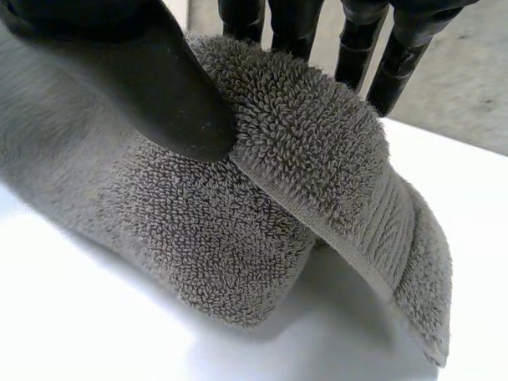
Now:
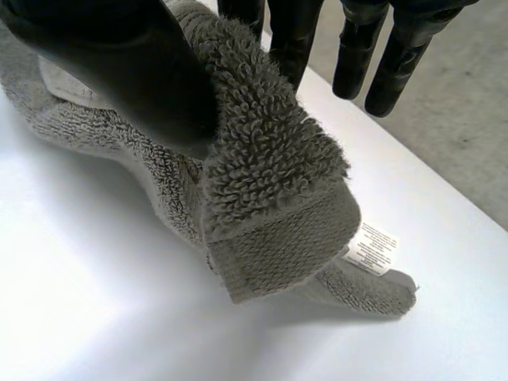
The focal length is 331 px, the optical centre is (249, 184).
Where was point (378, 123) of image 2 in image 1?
[388, 117]
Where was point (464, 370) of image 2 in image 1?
out of view
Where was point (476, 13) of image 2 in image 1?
out of view
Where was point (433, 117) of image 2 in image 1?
[444, 91]
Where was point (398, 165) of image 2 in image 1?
[429, 147]
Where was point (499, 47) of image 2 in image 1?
[486, 0]
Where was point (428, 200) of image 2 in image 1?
[478, 170]
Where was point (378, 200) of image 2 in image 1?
[429, 184]
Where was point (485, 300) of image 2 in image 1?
out of view
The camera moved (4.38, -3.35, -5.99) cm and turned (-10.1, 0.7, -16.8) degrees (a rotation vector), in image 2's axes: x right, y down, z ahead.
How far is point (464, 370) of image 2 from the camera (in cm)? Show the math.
Same point in image 1: out of view, so can't triangulate
Depth by eye ≈ 35.1 cm
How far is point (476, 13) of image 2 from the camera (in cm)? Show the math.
Same point in image 1: out of view, so can't triangulate
Depth by eye ≈ 55.0 cm
